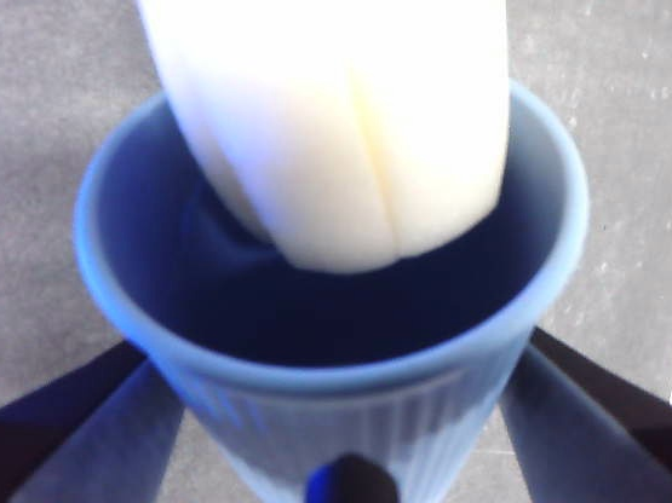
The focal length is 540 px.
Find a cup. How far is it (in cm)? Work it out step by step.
Position in the image: (259, 369)
Opposite edges: (98, 305), (561, 289)
Size in pixels = √((561 − 98)² + (305 − 289)²) = 463 px
True size ≈ 5.6 cm
Depth = focal length × true size ÷ size in pixels = 540 × 5.6 ÷ 463 = 6.5 cm
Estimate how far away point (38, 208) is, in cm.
16.5
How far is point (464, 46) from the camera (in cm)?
7.2
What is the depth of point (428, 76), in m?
0.071
